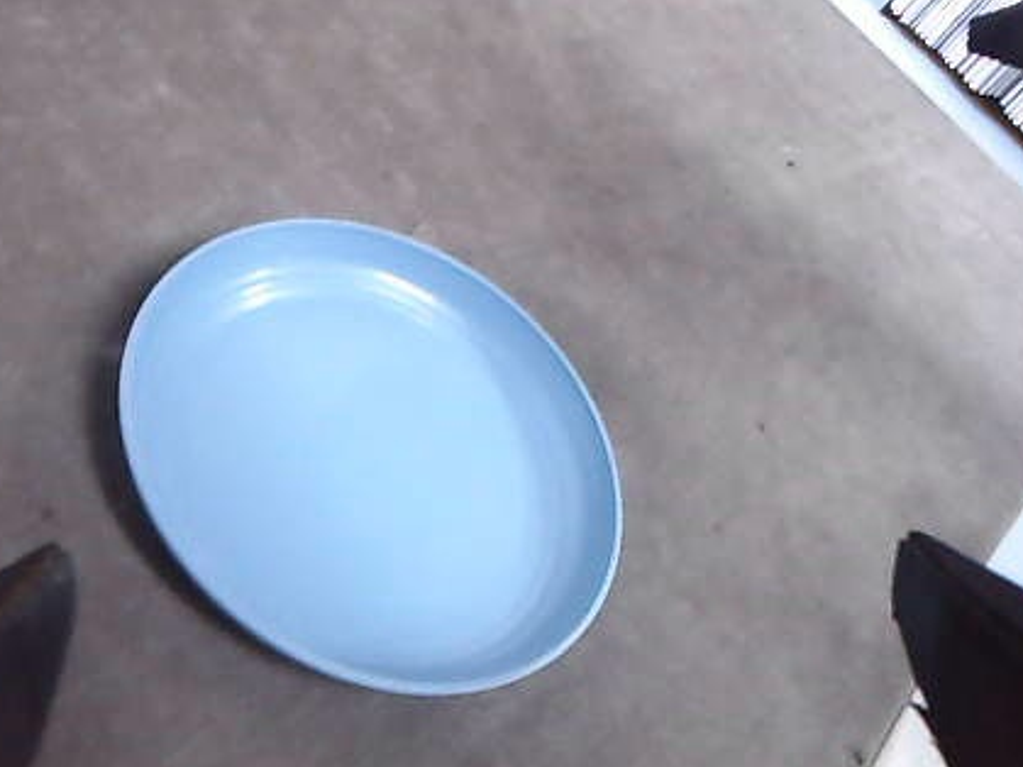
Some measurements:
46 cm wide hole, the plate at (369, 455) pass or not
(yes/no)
Yes.

